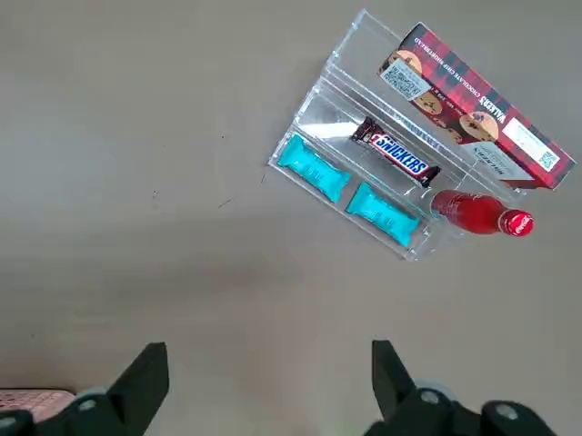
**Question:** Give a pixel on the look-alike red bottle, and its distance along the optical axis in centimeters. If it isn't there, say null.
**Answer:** (482, 217), 42.0 cm

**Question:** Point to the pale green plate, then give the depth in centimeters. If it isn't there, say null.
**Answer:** null

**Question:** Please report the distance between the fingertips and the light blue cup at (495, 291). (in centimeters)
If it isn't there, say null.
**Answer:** null

